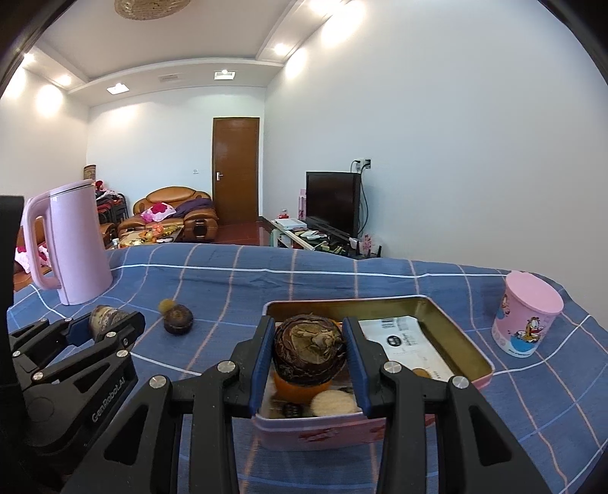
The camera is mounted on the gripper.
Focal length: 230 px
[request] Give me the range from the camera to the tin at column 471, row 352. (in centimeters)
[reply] 17.1 centimeters.
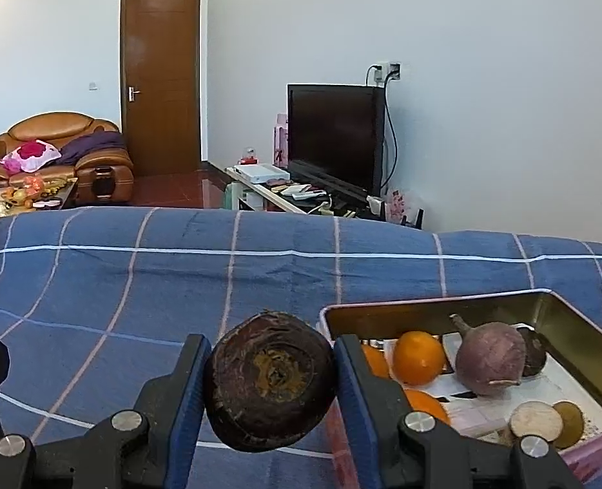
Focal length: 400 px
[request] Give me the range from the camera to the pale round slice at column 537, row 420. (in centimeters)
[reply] 17.1 centimeters.
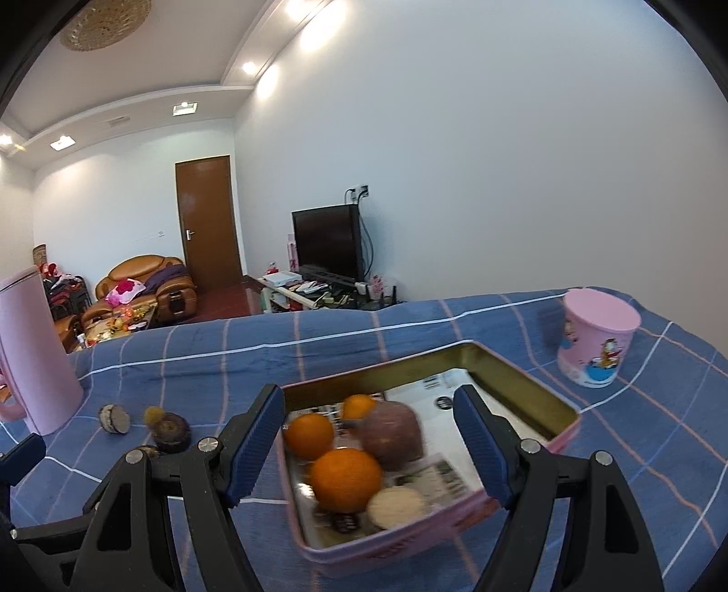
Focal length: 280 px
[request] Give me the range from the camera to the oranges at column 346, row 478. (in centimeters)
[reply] 14.5 centimeters.
